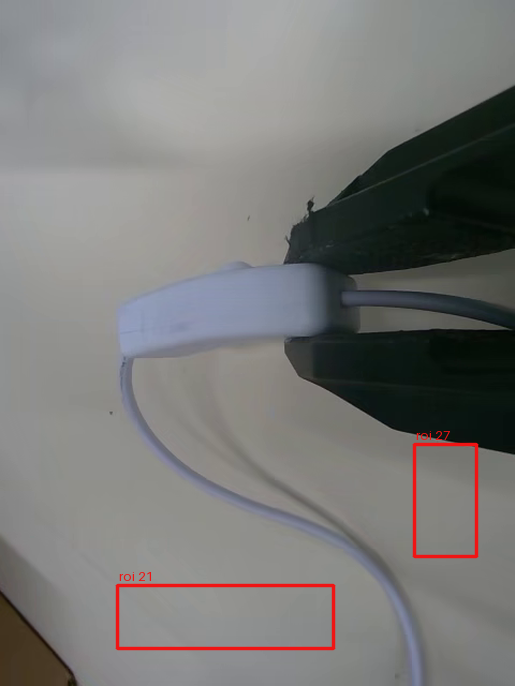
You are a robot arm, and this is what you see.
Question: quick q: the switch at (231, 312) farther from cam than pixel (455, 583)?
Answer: nope

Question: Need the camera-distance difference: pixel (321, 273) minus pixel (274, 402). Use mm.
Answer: -65 mm

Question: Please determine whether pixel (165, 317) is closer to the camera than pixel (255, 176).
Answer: yep

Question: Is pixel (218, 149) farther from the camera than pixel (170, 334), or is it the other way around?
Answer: pixel (218, 149)

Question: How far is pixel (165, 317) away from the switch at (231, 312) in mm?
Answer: 18 mm

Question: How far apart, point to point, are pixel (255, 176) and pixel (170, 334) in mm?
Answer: 62 mm

